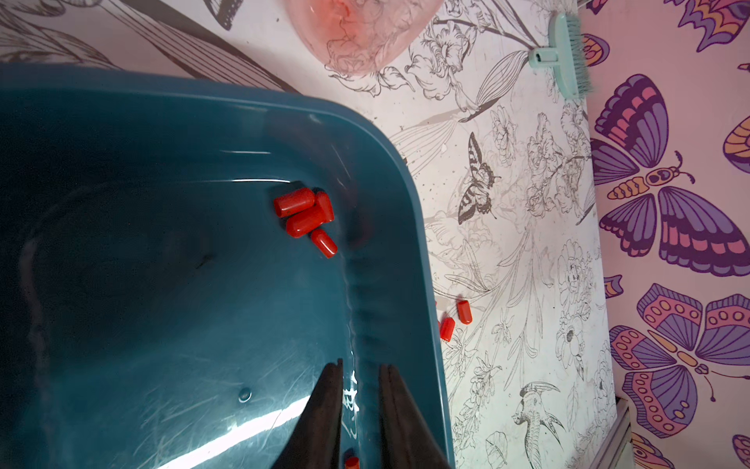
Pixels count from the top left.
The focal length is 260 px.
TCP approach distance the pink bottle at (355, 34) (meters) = 0.157
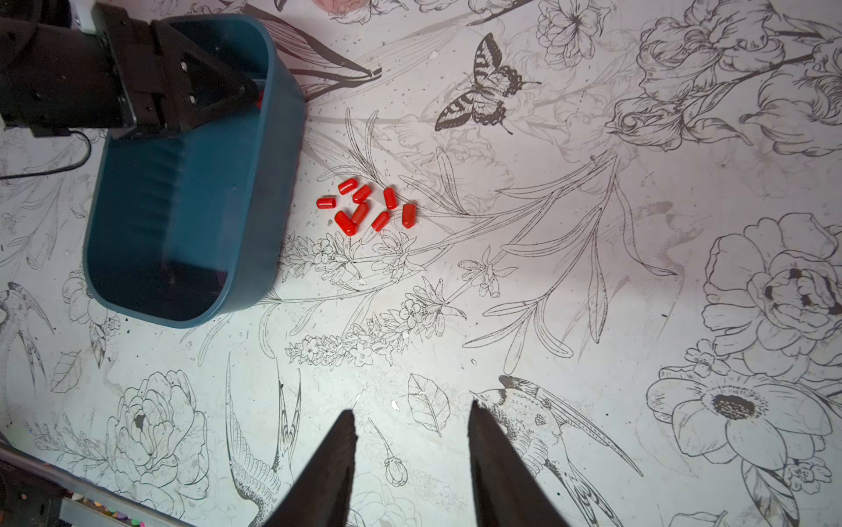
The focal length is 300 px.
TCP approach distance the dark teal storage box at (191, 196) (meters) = 0.252
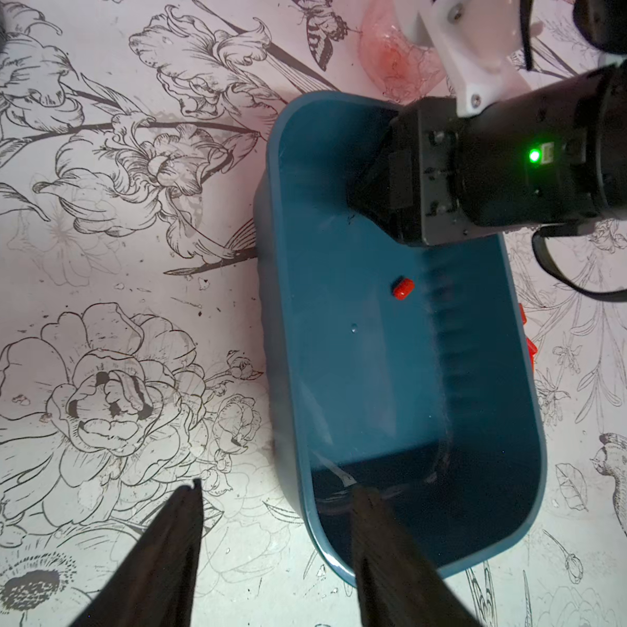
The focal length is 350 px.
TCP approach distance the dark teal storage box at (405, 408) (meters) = 0.132
